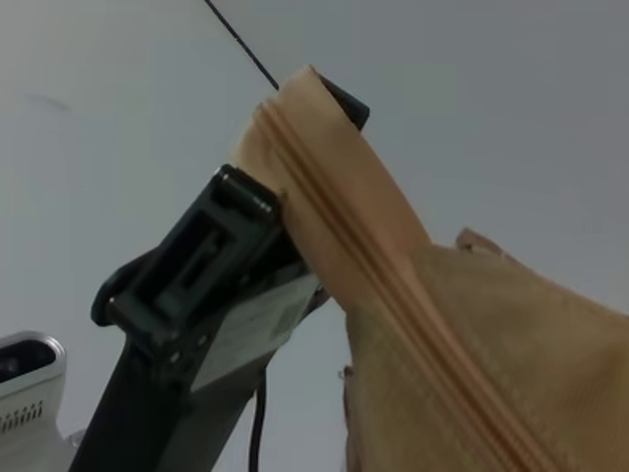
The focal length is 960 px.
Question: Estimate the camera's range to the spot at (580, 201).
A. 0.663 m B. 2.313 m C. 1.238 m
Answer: A.

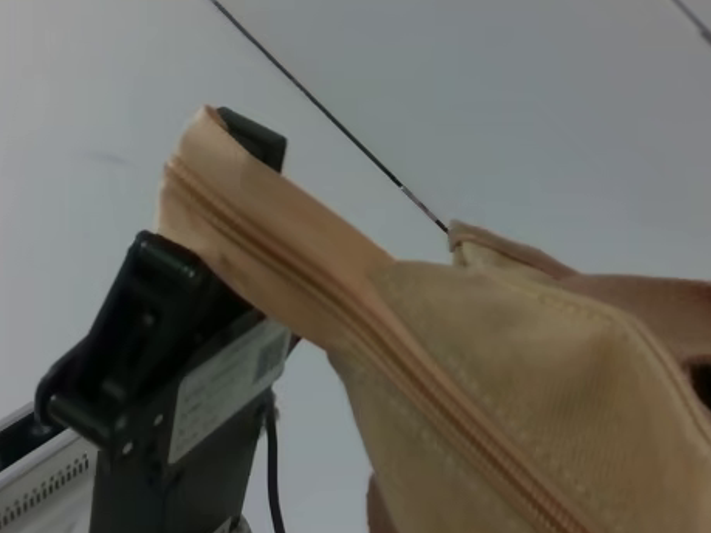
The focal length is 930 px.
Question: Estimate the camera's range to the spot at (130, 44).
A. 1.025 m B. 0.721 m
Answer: B.

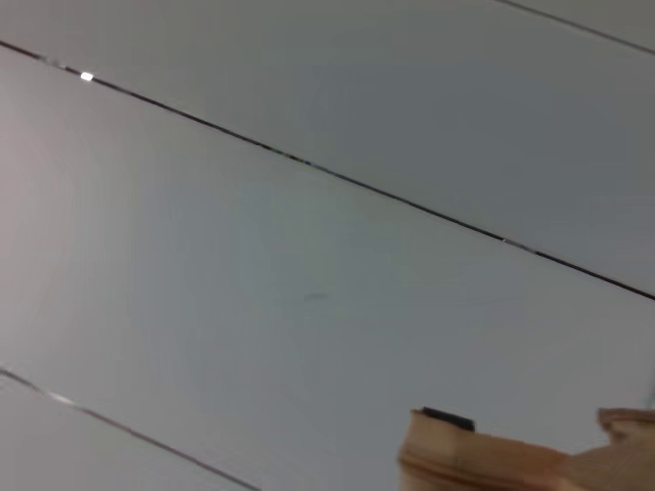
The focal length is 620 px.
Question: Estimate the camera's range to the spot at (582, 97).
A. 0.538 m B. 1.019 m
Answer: A.

